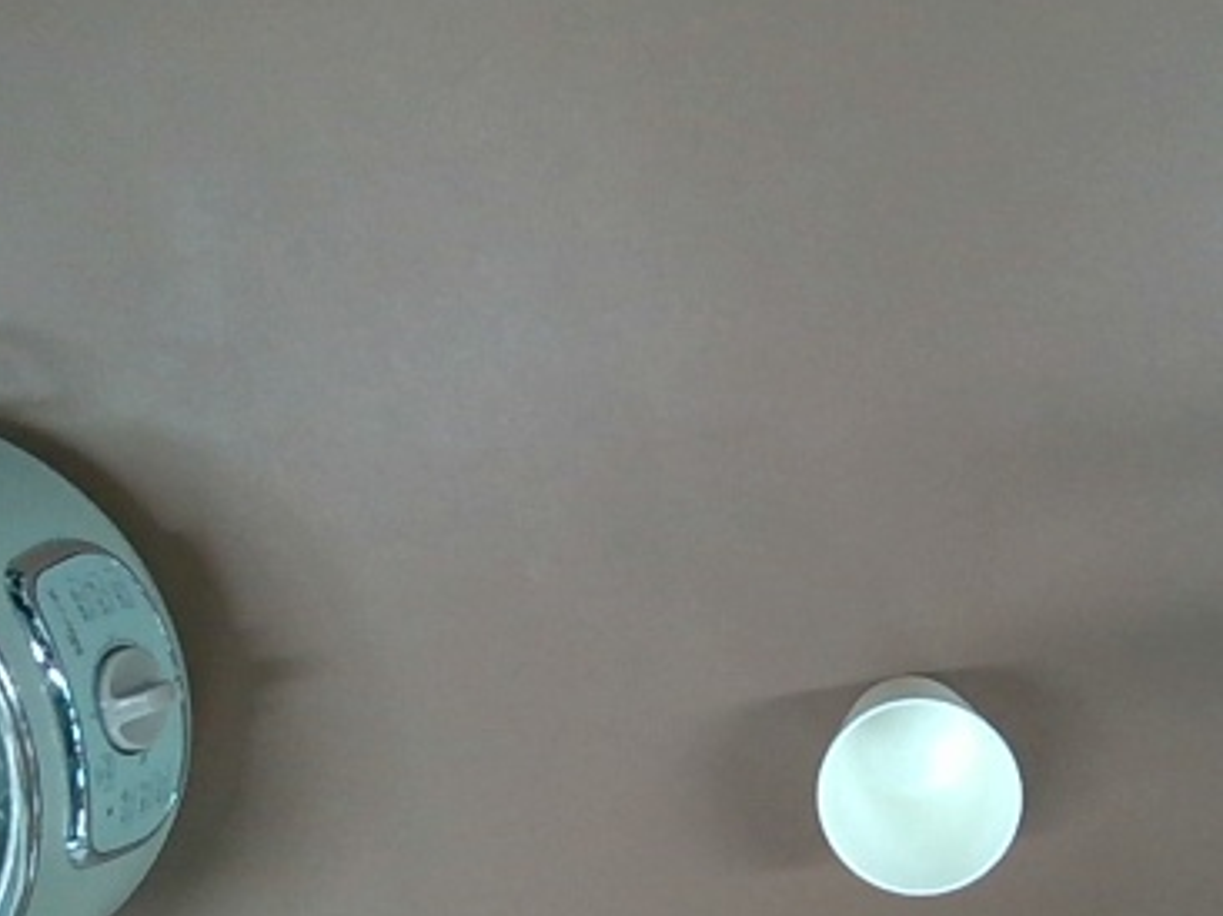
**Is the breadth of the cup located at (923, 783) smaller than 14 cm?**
yes

